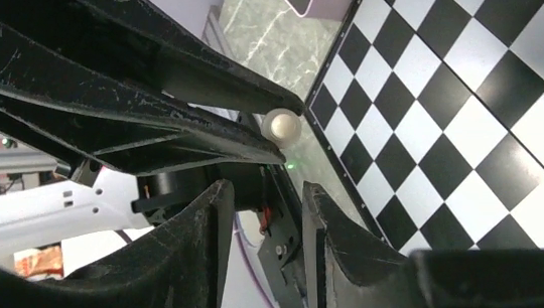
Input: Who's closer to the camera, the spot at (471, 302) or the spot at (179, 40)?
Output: the spot at (471, 302)
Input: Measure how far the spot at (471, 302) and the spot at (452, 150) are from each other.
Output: 25.8 cm
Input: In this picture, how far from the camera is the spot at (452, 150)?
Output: 26.9 cm
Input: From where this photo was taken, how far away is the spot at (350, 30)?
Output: 35.3 cm
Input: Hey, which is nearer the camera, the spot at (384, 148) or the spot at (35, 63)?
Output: the spot at (35, 63)
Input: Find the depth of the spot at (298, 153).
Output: 46.8 cm
